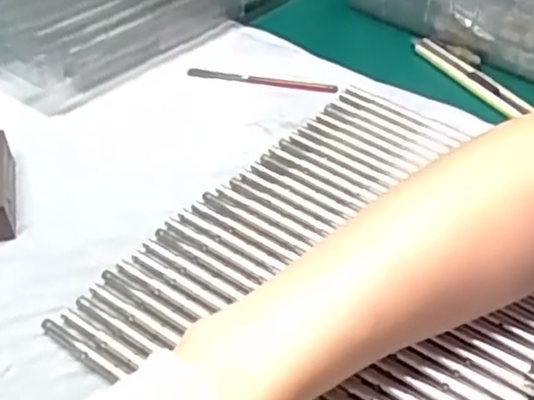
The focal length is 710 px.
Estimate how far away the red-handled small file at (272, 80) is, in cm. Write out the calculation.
Opposite edges: (187, 72), (338, 90)
True size: about 11.0 cm
Size in pixels = sqrt((338 - 187)^2 + (90 - 72)^2) = 152 px
Depth = focal length * true size / size in pixels = 710 * 11.0 / 152 = 51.4 cm
